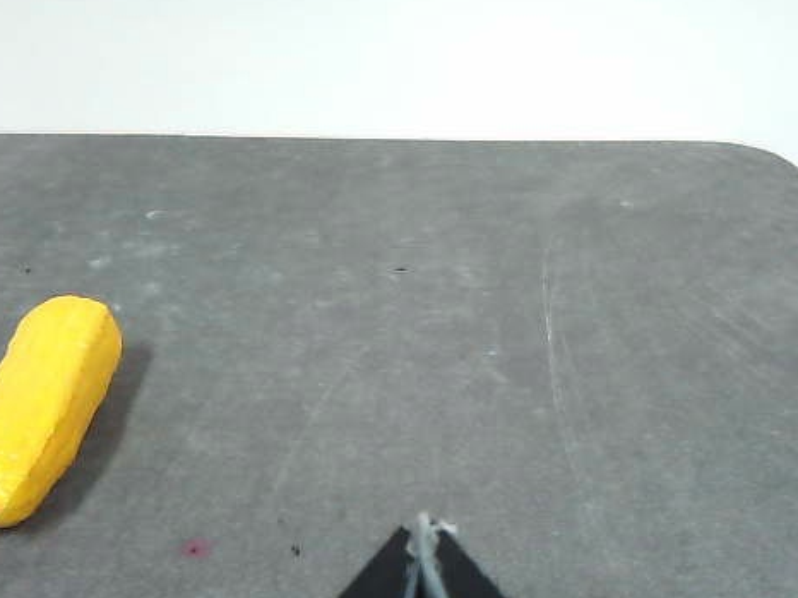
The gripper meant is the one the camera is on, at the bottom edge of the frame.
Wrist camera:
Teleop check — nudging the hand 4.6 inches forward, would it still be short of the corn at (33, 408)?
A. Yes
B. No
A
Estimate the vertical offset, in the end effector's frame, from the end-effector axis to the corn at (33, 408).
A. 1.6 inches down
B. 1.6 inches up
A
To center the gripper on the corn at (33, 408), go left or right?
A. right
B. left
B
